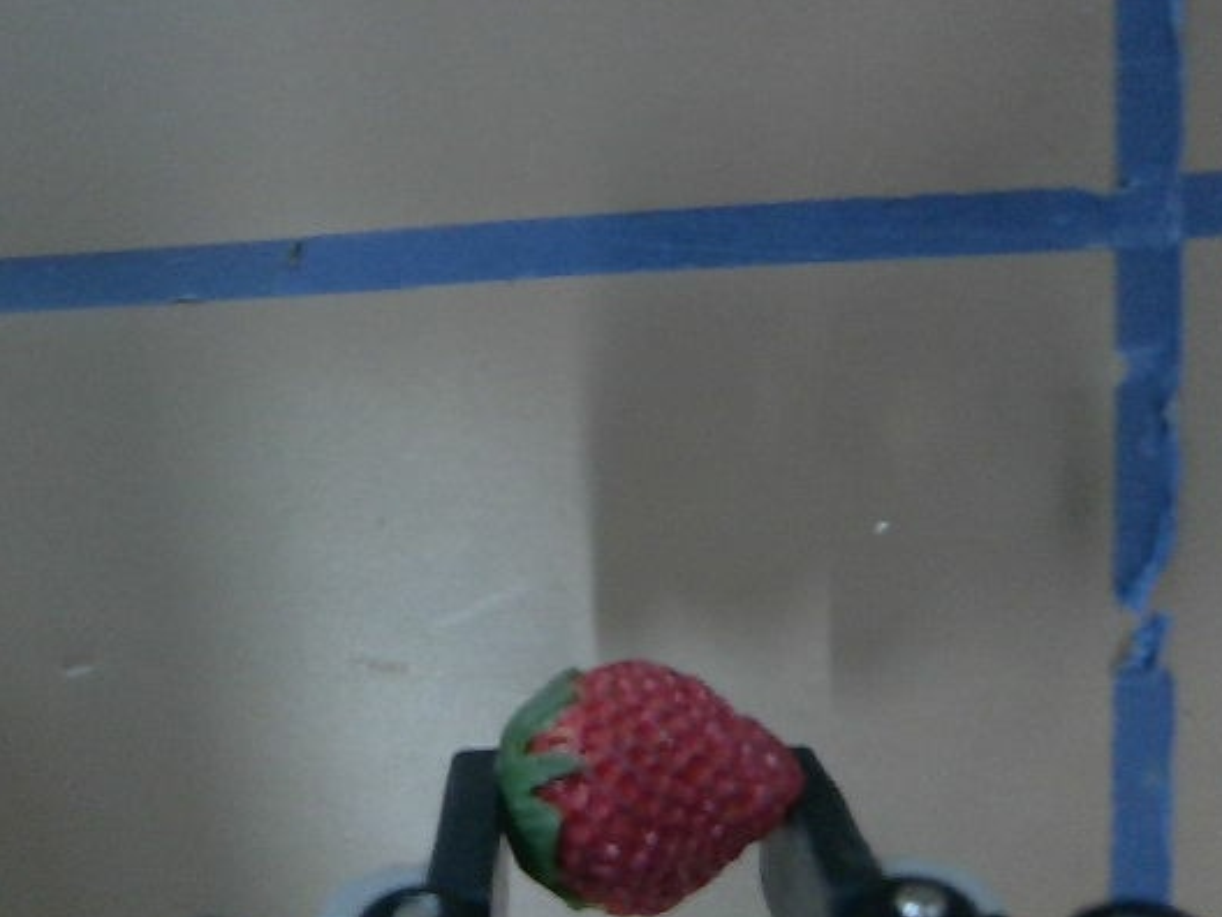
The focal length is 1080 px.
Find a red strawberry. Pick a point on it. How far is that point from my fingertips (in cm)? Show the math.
Where the fingertips would meet: pixel (633, 815), depth ≈ 16.0 cm
Red strawberry: pixel (637, 783), depth ≈ 13.4 cm
Forward = object depth - fingertip depth = 13.4 - 16.0 = -2.6 cm
Right of the fingertips ≈ -0.1 cm
Down from the fingertips ≈ -1.4 cm
Straight-line distance = √(forward² + right² + down²) = √((-2.6)² + (-0.1)² + (-1.4)²) = 3.0 cm
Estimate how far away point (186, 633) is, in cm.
19.8
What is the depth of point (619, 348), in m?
0.179
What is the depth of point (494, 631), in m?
0.188
